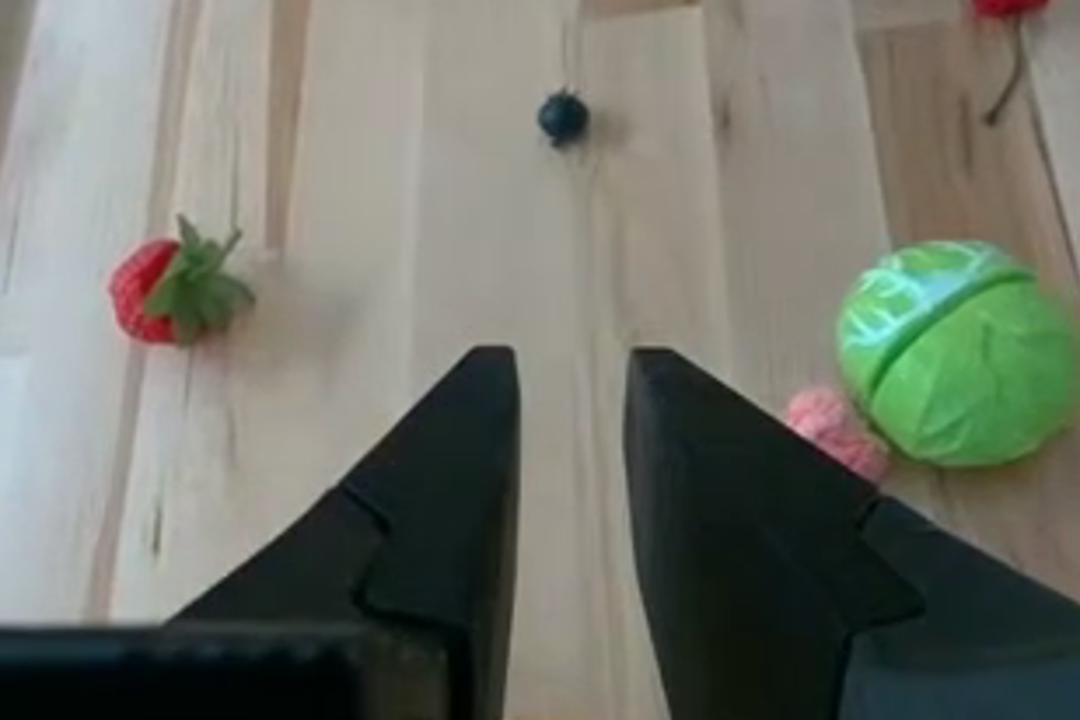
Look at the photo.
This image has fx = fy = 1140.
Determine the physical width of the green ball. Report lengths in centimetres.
approx. 5.1 cm
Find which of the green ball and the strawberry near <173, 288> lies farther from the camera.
the strawberry
